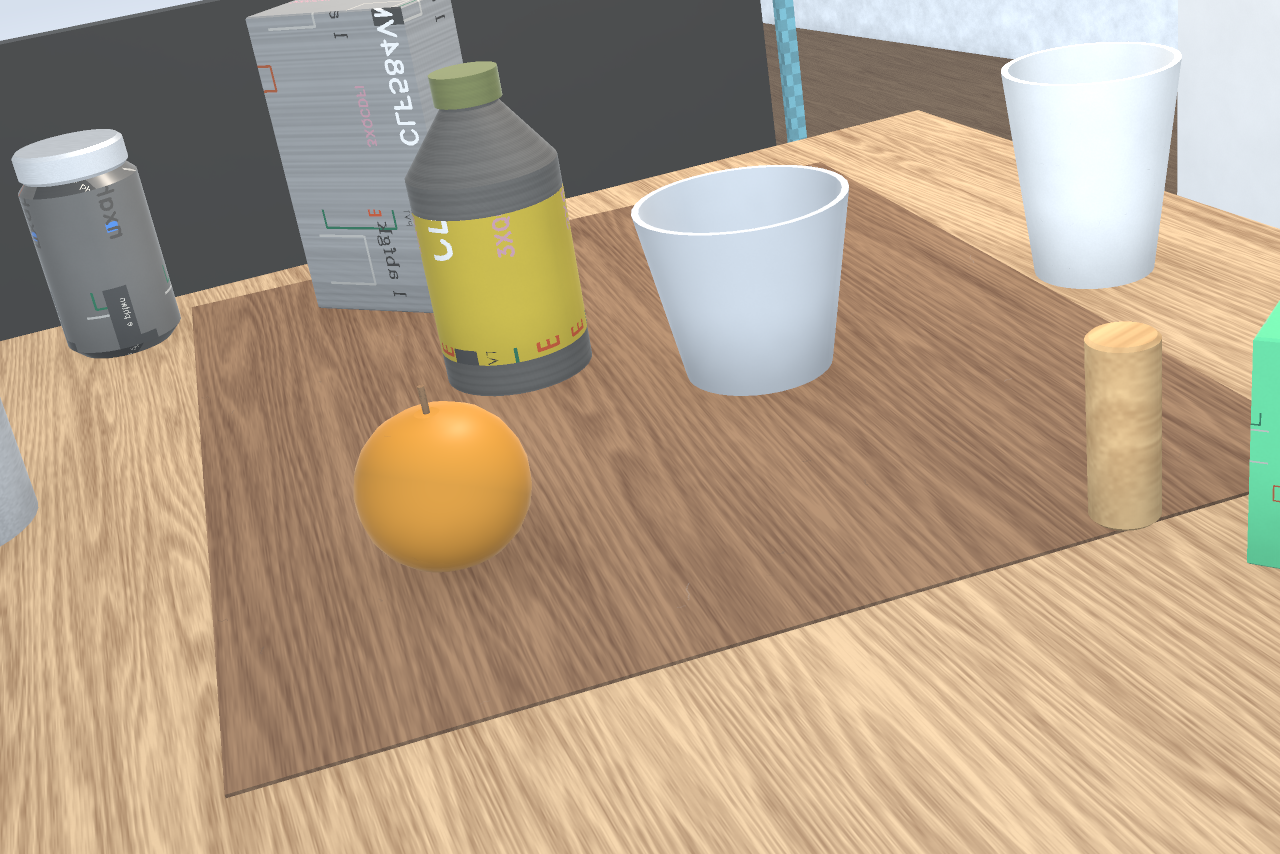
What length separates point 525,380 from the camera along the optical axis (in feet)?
2.200

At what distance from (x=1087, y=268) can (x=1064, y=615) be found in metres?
0.269

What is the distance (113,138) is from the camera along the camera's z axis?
0.771 m

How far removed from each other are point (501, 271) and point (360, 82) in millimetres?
157

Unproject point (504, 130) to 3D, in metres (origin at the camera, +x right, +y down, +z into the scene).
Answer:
(-0.058, -0.126, 0.642)

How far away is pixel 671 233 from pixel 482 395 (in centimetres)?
12.9

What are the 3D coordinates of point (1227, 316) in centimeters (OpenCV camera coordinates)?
(24.9, -4.7, 63.9)

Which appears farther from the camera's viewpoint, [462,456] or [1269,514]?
[462,456]

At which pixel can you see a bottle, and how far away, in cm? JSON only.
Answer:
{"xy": [495, 241], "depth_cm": 64.3}

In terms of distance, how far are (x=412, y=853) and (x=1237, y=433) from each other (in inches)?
12.96

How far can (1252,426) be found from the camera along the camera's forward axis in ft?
1.466

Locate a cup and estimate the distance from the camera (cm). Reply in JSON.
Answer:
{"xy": [1093, 156], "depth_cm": 65.4}

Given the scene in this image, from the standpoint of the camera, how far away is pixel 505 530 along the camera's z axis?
1.704 feet

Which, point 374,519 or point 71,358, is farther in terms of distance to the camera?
point 71,358

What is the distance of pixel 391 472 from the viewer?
50.7 centimetres

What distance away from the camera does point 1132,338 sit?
47.3cm

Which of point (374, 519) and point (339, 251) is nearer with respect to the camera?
point (374, 519)

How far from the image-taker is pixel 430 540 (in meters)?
0.508

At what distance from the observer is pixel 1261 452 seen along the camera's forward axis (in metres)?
0.449
